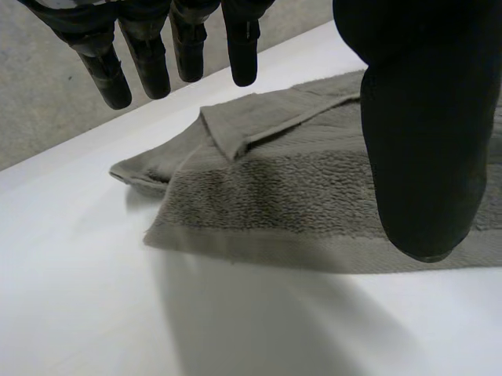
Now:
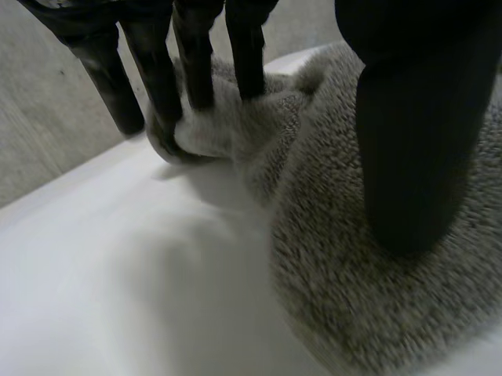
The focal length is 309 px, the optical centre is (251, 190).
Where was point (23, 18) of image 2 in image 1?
out of view
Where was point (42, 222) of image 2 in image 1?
[182, 117]
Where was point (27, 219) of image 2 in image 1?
[170, 114]
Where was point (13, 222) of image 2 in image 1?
[160, 114]
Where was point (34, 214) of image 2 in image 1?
[174, 110]
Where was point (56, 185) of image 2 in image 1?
[188, 90]
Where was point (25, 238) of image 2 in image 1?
[172, 127]
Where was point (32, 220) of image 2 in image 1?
[174, 115]
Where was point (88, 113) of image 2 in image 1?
[218, 30]
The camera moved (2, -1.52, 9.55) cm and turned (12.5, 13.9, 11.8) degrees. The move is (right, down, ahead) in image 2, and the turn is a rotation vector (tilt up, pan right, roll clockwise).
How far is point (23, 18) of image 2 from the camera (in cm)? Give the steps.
In image 1: out of view, so can't triangulate
Depth by eye ≈ 49.0 cm
